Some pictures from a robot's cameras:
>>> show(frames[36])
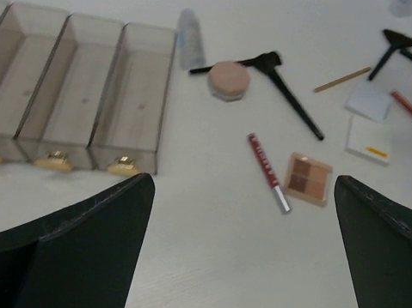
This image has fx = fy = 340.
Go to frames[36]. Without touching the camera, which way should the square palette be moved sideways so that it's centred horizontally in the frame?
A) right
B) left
B
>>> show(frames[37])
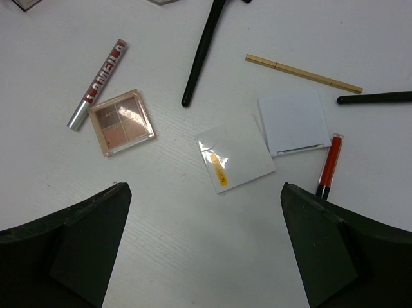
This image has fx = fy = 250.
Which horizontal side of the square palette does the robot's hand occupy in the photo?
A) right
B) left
A
